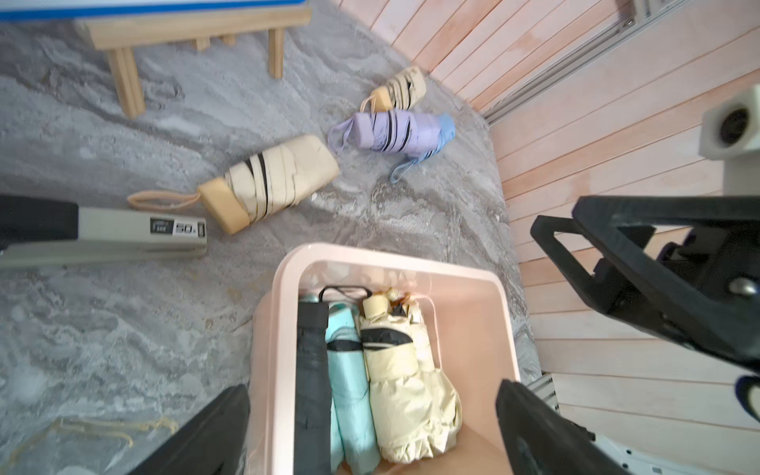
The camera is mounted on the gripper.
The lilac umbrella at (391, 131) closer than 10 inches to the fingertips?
no

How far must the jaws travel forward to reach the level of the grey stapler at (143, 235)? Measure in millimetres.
about 123 millimetres

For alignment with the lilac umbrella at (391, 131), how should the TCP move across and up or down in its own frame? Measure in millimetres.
29 millimetres to the right, then 45 millimetres up

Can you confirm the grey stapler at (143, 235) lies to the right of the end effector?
no

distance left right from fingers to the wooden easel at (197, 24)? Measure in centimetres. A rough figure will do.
15 centimetres to the left

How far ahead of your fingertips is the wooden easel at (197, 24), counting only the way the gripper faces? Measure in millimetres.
about 215 millimetres

